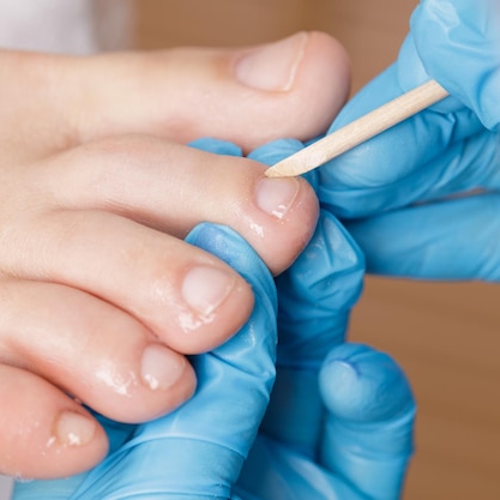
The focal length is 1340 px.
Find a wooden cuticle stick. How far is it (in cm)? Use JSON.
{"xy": [359, 131], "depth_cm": 26.6}
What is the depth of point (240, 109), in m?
0.315
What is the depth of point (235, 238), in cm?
27.4
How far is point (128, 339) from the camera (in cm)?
26.6
